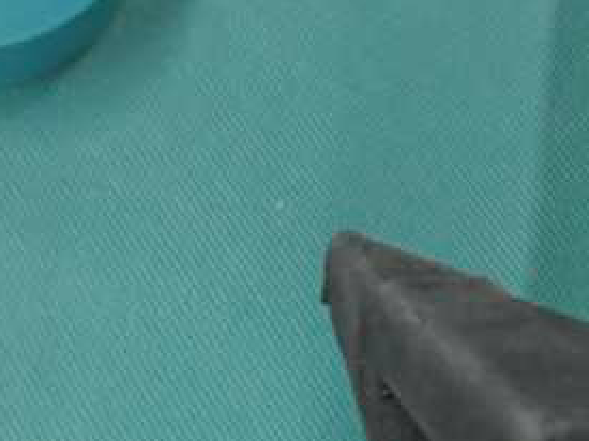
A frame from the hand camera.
Q: For this image, is the point at x=408, y=22 less than 10 cm away from the camera?
A: No
Q: Distance between the point at x=489, y=168 and the point at x=97, y=28 please
A: Around 8.2 cm.
Q: Say the depth of the point at x=97, y=28.
A: Looks like 27.3 cm.
Q: What depth does the camera see the point at x=80, y=317 at?
A: 25.9 cm, roughly.
Q: Check: the point at x=127, y=116 nearer than 40 cm to camera?
A: Yes
Q: Would you say the point at x=547, y=75 sits under 10 cm away from the camera?
A: No
